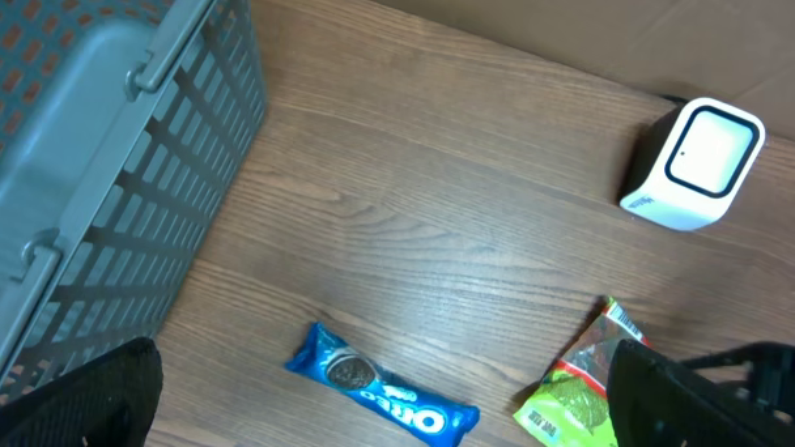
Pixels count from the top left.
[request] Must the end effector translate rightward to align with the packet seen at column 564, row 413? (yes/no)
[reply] Yes.
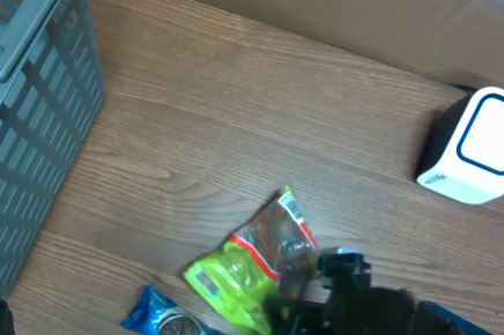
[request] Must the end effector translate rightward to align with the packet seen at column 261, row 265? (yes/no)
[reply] Yes.
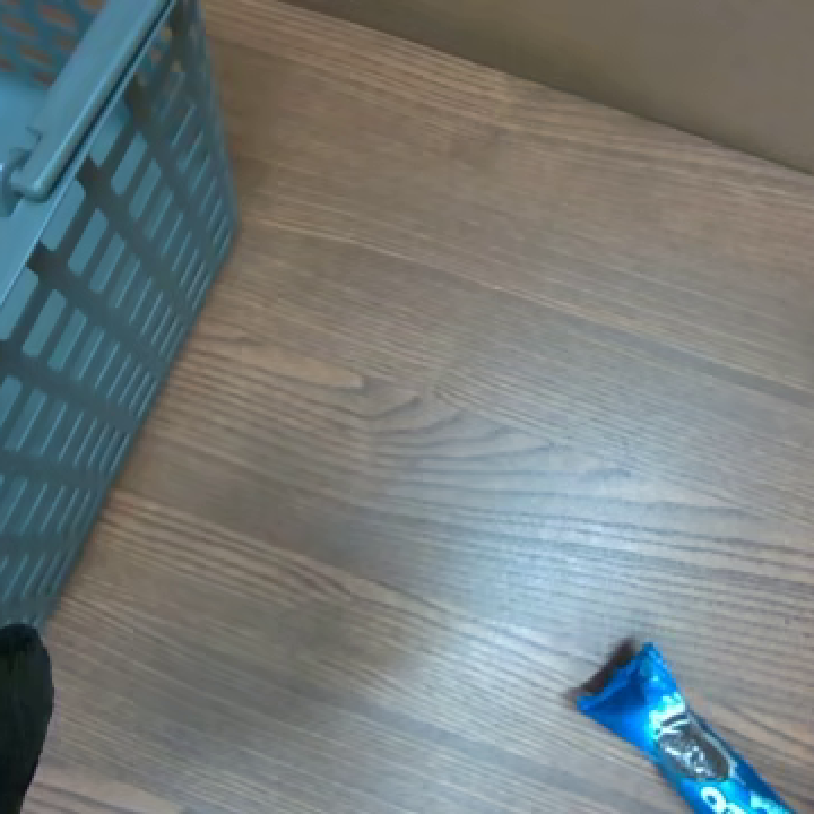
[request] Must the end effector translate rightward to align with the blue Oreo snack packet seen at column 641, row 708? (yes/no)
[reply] Yes.
